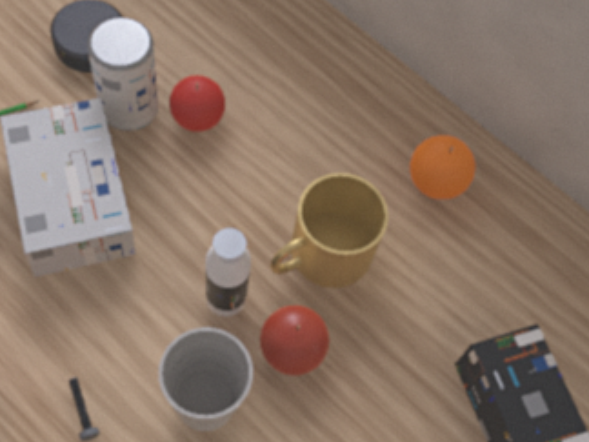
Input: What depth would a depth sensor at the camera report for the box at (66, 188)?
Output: Roughly 91.3 centimetres from the viewpoint.
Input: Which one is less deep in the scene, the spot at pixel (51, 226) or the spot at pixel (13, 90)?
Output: Closer: the spot at pixel (51, 226)
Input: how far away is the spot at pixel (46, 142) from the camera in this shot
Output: Close to 93.3 centimetres.
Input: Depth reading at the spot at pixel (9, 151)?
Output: 92.5 centimetres.
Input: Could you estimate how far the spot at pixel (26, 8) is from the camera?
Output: 107.9 centimetres or so.
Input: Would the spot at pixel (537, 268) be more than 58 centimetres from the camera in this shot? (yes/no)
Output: Yes
